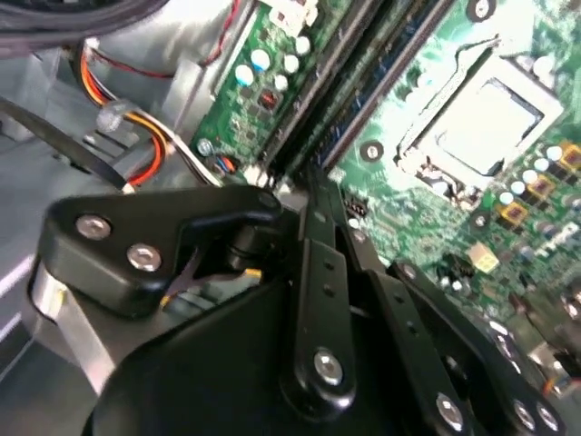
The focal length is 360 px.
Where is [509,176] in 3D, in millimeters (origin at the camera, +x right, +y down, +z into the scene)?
(113, -20, 182)

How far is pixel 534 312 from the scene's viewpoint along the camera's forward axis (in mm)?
216

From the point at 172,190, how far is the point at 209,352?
5.0cm

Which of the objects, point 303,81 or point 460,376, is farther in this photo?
point 303,81

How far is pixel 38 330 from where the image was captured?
3.20 inches

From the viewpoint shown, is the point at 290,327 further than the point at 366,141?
No

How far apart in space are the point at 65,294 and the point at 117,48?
151 millimetres

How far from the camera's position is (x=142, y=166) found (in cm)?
16.1

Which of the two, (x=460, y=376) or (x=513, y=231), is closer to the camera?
(x=460, y=376)

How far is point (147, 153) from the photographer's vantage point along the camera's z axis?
159 mm

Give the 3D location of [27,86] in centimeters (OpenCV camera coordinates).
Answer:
(-9.7, -4.8, 13.2)

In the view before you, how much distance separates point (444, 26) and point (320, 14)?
5.4 cm

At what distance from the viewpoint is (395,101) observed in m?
0.171

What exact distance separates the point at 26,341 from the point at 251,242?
11.8cm

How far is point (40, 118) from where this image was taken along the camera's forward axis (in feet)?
0.381

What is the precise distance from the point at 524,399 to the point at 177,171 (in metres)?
0.183

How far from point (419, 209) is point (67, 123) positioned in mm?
178

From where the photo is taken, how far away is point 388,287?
9.9 cm

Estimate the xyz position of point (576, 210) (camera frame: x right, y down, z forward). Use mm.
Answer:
(157, -3, 194)

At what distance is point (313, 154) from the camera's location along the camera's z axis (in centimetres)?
18.0

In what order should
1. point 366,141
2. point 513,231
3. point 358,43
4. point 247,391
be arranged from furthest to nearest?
point 513,231 > point 366,141 > point 358,43 > point 247,391

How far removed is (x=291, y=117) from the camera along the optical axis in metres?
0.159

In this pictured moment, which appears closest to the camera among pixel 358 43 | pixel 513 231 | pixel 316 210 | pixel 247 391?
pixel 247 391
